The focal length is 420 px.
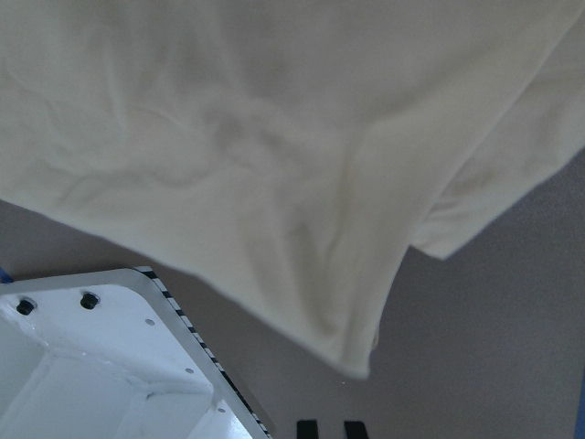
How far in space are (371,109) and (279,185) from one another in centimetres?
6.1

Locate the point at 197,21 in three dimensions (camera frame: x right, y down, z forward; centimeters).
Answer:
(-4.0, -8.3, 17.7)

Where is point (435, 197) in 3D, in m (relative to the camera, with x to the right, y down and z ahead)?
(0.065, -0.010, 0.194)

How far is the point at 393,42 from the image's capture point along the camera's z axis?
6.50 inches

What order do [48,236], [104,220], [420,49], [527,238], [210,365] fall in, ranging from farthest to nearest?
[210,365] > [48,236] > [104,220] > [527,238] > [420,49]

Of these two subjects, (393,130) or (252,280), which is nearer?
(393,130)

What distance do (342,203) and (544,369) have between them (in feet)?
0.62

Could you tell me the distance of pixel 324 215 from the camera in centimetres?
22.6

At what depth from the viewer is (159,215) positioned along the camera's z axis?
245mm

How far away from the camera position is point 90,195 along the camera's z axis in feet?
0.82

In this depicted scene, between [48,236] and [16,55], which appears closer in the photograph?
[16,55]

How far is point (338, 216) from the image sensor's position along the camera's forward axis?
22.4cm

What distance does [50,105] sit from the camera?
220mm

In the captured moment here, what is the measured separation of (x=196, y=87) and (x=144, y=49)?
2.8 centimetres

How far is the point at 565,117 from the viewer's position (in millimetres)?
170

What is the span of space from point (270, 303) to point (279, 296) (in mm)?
10

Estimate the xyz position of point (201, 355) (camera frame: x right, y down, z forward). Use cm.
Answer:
(-8.8, 13.1, 40.3)

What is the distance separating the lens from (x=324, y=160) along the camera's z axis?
206 millimetres

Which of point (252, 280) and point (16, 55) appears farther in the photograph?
point (252, 280)

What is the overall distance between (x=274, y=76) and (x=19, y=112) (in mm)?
150

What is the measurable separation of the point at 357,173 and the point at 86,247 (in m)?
0.23

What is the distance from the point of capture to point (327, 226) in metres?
0.23

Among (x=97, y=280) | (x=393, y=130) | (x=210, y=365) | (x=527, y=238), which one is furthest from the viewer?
(x=210, y=365)
